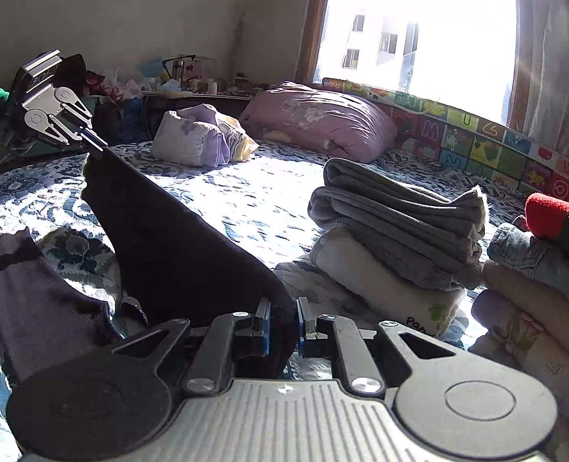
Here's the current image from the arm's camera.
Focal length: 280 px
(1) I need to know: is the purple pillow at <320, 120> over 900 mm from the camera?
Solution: Yep.
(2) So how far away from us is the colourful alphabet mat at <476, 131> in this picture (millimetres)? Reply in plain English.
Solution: I'd estimate 1218 mm.
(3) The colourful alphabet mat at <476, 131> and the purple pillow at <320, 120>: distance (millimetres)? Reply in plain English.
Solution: 889 mm
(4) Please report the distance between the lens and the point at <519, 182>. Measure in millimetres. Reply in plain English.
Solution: About 1146 mm from the camera.
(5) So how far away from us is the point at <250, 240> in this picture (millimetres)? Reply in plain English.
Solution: 428 mm or so.
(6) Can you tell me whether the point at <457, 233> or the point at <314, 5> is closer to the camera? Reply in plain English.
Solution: The closer one is the point at <457, 233>.
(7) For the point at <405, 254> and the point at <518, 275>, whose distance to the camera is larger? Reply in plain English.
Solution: The point at <405, 254> lies farther out.
